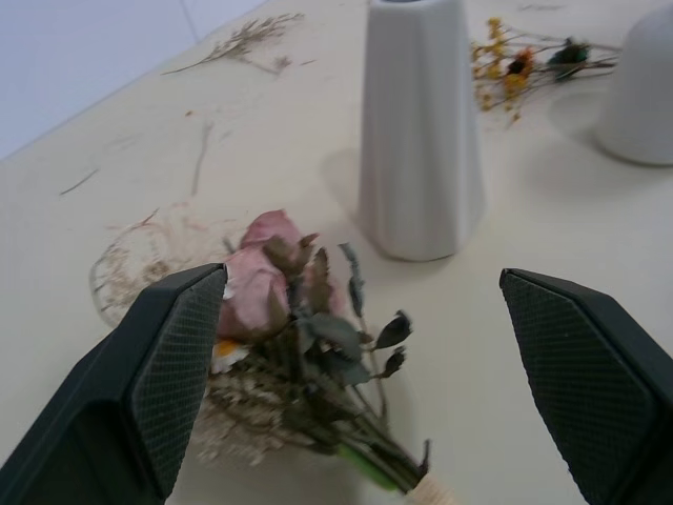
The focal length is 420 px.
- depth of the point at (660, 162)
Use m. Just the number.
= 0.275
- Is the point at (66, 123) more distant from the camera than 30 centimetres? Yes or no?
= yes
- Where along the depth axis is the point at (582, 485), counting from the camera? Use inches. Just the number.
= 2.8
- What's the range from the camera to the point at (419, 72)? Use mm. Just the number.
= 191
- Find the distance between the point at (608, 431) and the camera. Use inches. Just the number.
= 2.5
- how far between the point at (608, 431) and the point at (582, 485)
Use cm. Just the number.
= 1.4
